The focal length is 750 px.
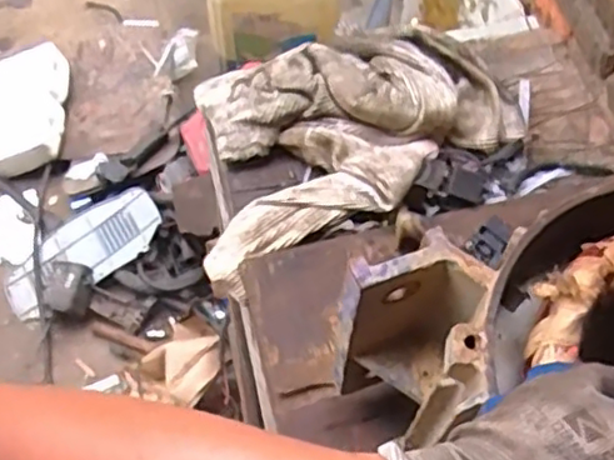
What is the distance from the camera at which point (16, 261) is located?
5.214 ft

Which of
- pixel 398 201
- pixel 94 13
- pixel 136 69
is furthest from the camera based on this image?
pixel 94 13

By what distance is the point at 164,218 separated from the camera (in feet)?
5.128

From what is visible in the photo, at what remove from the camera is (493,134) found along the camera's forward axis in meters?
0.681

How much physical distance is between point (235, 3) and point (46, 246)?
637mm

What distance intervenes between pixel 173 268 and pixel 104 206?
0.662 feet

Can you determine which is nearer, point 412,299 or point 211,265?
point 412,299

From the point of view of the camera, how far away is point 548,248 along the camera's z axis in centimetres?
42.5

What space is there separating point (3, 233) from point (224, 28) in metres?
0.647

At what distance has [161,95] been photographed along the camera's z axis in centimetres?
172.5

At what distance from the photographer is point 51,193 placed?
164.9cm

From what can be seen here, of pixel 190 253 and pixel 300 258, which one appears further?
pixel 190 253

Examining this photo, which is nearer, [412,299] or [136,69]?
[412,299]

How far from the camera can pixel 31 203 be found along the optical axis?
1.650 metres

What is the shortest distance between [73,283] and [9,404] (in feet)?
4.016

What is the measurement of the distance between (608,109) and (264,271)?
0.745 m

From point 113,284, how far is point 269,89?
91.9cm

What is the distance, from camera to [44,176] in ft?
5.449

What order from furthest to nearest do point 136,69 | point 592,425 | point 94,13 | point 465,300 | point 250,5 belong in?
point 94,13
point 136,69
point 250,5
point 465,300
point 592,425

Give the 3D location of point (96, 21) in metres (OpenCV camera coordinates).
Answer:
(-0.575, -0.570, 2.058)

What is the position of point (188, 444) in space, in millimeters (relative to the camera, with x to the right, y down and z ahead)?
(-49, 89, 314)

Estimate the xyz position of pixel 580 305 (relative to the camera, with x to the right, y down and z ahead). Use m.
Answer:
(0.135, 0.037, 0.365)

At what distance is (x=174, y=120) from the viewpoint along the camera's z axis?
65.30 inches
